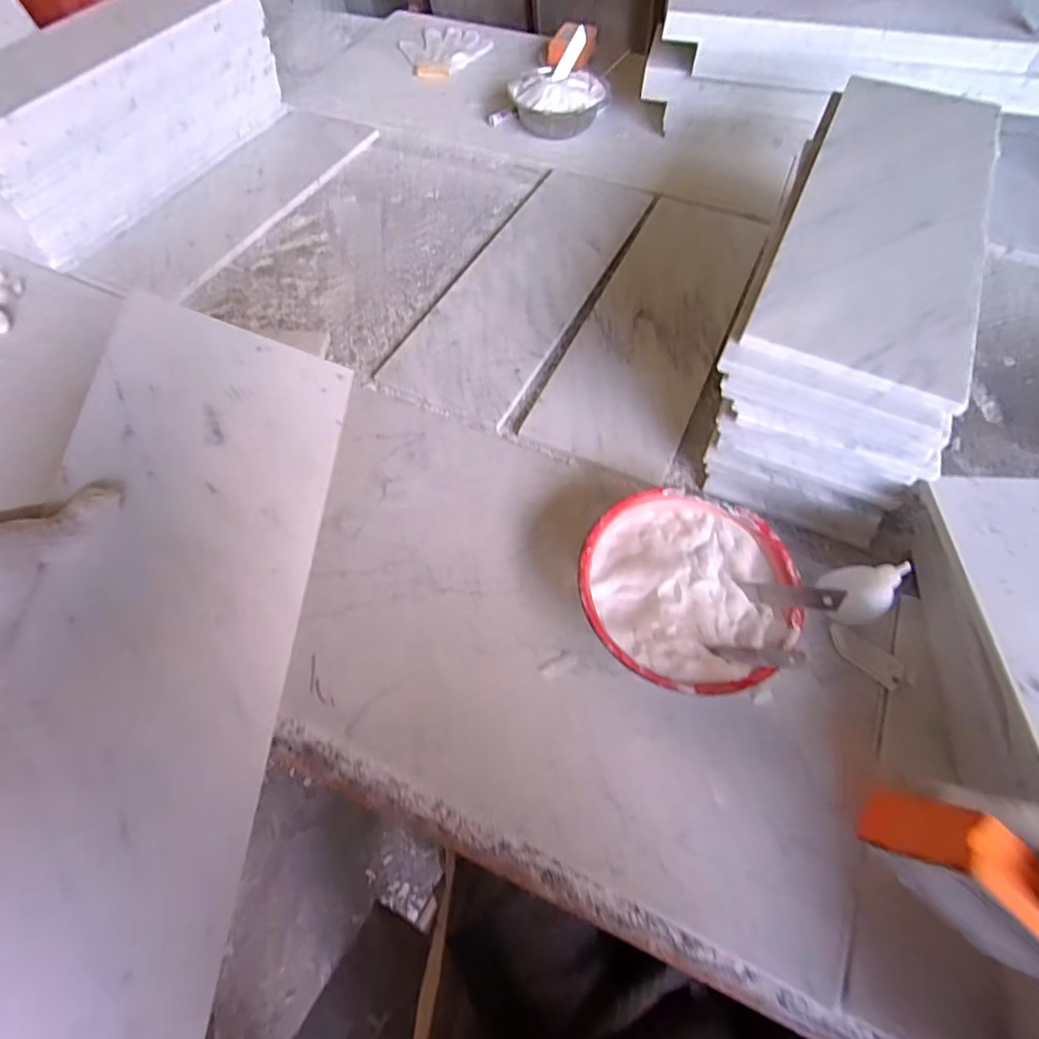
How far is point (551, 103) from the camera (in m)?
0.779
